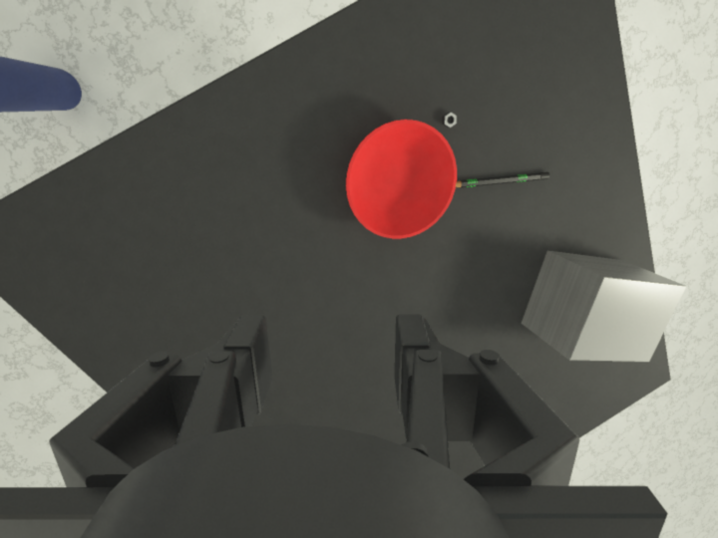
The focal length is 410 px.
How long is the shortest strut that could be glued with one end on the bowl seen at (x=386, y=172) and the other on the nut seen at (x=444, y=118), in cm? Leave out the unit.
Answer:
2.6
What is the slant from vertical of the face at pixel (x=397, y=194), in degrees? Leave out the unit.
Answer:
90
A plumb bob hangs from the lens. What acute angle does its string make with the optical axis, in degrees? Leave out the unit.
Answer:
27
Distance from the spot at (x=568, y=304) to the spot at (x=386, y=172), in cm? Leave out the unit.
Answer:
27.0
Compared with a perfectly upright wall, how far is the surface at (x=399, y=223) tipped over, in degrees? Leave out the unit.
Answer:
40
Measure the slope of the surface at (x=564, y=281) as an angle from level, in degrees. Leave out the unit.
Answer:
90
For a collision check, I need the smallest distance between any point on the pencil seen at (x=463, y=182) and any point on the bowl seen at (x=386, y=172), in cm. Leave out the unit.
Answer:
1.7
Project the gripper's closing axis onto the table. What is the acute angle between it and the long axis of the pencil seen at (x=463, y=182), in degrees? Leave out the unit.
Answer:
2
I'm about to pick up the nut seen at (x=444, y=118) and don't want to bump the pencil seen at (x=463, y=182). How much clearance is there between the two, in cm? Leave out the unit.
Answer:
5.9
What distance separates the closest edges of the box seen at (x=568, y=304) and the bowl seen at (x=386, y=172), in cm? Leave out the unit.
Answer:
17.9
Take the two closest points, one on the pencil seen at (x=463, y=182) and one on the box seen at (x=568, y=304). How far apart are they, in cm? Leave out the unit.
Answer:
9.5
